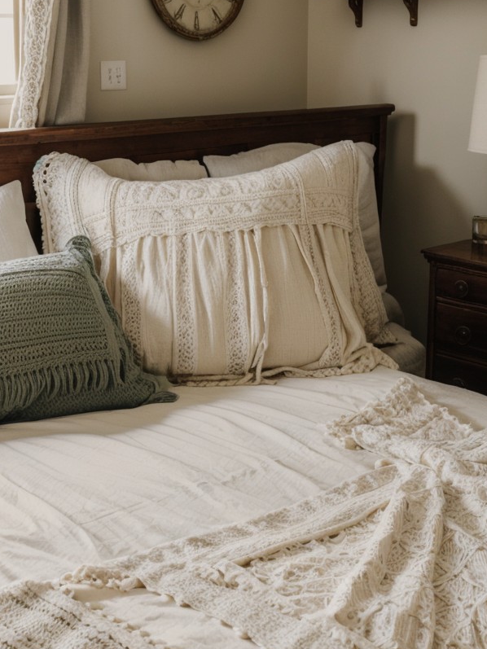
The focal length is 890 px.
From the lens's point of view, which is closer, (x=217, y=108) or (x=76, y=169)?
(x=76, y=169)

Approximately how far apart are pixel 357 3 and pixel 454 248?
96 centimetres

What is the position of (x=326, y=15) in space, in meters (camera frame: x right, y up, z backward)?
(0.30, 1.11, -3.17)

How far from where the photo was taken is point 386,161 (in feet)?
10.4

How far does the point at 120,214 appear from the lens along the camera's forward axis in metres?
2.17

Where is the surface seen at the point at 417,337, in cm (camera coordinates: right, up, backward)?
(62, -5, -320)

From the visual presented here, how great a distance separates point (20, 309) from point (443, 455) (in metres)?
0.90

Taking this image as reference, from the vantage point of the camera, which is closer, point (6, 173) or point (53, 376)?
point (53, 376)

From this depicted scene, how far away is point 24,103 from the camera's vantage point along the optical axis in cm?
235

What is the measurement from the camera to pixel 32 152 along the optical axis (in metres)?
2.33

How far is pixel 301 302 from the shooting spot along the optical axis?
2.20m

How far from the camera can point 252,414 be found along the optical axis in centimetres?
195

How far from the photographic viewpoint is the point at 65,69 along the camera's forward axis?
2.48 m

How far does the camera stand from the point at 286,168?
229cm

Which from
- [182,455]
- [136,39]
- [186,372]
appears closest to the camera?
[182,455]

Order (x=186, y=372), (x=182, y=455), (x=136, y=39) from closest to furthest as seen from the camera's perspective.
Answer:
(x=182, y=455) < (x=186, y=372) < (x=136, y=39)

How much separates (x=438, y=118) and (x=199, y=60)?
0.82 metres

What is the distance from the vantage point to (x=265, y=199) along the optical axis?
2.21 m

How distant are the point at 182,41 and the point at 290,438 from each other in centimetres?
155

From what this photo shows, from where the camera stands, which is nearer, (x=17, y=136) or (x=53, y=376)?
(x=53, y=376)

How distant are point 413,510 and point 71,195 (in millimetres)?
1198

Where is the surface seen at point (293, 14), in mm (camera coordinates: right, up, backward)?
(180, 1111, -3159)

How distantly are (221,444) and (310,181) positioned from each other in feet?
2.60
